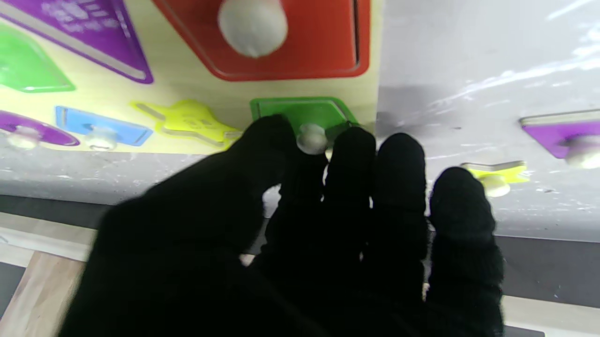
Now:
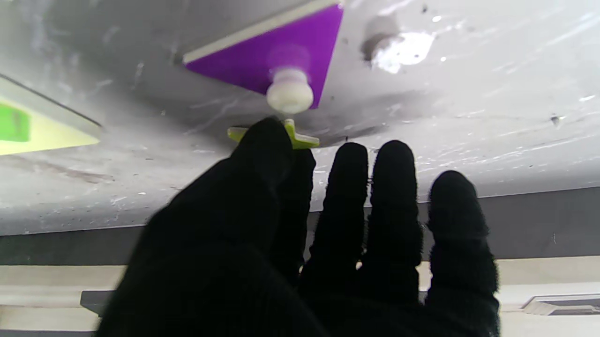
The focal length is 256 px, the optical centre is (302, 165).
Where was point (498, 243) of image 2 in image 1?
[585, 290]
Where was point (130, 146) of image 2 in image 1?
hidden
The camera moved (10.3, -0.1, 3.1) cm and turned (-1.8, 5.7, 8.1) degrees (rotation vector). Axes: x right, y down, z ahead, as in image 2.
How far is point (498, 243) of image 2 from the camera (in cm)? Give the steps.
Match in image 1: (585, 290)
Lens distortion: too large to triangulate
Estimated depth ≈ 36.5 cm
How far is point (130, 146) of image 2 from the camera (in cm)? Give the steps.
Match in image 1: hidden, so can't triangulate
Estimated depth ≈ 12.8 cm
